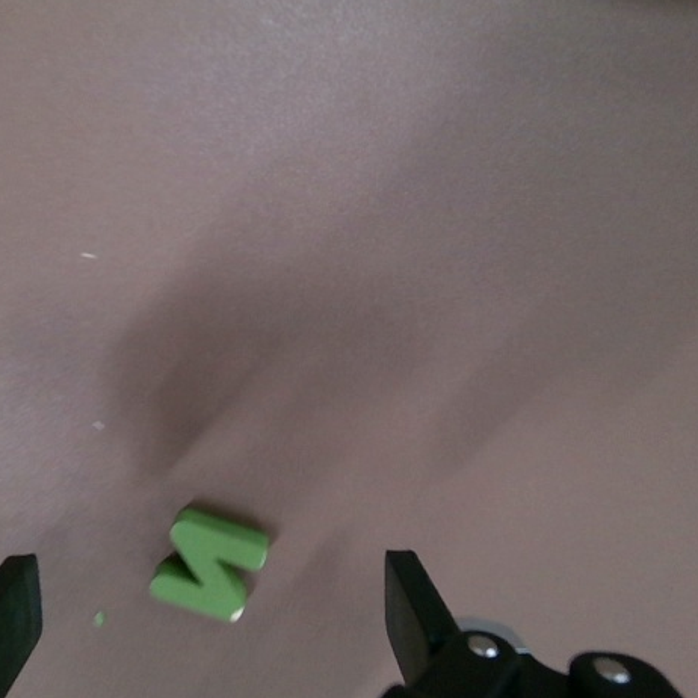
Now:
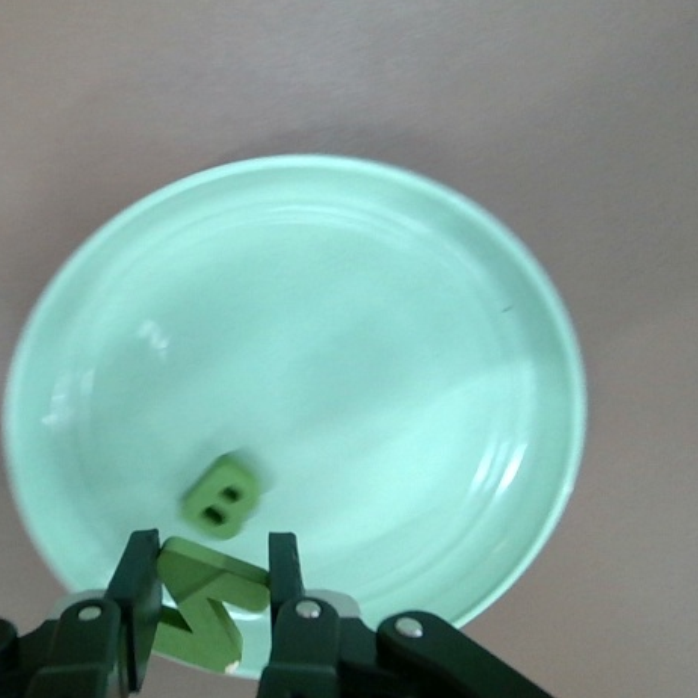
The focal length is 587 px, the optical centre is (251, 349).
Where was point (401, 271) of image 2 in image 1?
out of view
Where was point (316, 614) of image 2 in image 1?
on the gripper
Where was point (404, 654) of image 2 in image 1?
on the gripper
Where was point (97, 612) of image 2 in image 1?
on the gripper
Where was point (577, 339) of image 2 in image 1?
out of view
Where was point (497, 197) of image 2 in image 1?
out of view
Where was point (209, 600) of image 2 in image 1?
moved
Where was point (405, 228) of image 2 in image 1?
out of view
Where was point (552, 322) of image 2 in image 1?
out of view
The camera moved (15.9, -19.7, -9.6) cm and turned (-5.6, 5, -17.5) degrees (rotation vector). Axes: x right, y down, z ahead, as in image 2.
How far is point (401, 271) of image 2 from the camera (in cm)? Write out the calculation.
Match in image 1: out of view, so can't triangulate
Depth ≈ 20.4 cm
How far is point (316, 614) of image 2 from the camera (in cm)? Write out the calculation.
Match in image 1: it moves with the camera, so can't triangulate
Depth ≈ 11.5 cm
